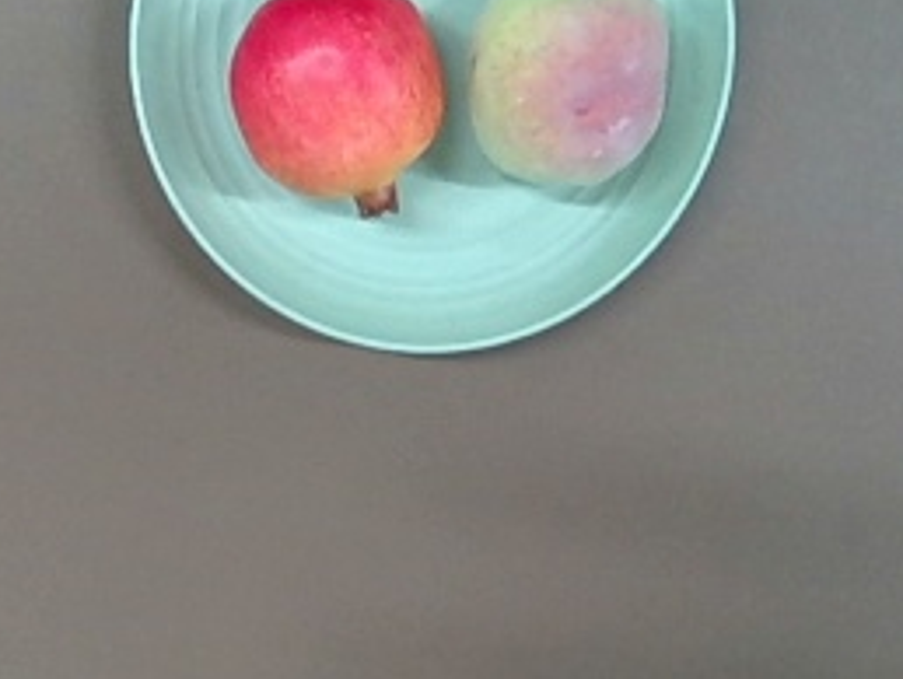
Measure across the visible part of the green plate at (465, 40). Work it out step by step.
Real size ≈ 22.7 cm
Edges: (131, 40), (733, 40)
Size in the image = 733 − 131 = 602 px
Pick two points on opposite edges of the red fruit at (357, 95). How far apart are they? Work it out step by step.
Real size ≈ 7.3 cm
Edges: (244, 39), (435, 134)
Size in the image = √((435 − 244)² + (134 − 39)²) = 213 px
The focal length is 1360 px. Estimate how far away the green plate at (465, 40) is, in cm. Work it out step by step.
Depth = focal length × real size / size in the image = 1360 × 22.7 / 602 = 51.3 cm
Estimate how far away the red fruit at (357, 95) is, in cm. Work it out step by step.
Depth = focal length × real size / size in the image = 1360 × 7.3 / 213 = 46.6 cm
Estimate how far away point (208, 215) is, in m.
0.525
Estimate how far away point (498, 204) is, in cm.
53.5
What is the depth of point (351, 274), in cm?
53.6
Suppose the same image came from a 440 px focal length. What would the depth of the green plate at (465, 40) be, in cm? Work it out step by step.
Depth = focal length × real size / size in the image = 440 × 22.7 / 602 = 16.6 cm
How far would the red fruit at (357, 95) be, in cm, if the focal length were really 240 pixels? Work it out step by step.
Depth = focal length × real size / size in the image = 240 × 7.3 / 213 = 8.2 cm
